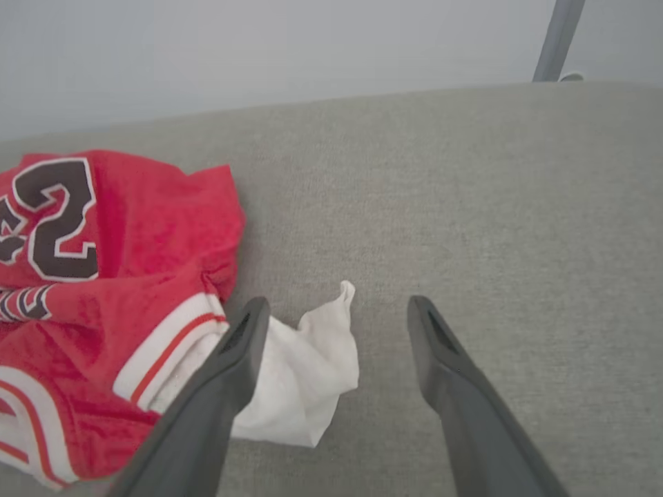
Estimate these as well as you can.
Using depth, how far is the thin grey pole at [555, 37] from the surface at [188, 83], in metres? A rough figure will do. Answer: around 0.52 m
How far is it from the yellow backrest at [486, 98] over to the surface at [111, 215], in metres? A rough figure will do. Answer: I can't tell, because I don't see any yellow backrest.
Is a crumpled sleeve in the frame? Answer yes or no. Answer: yes
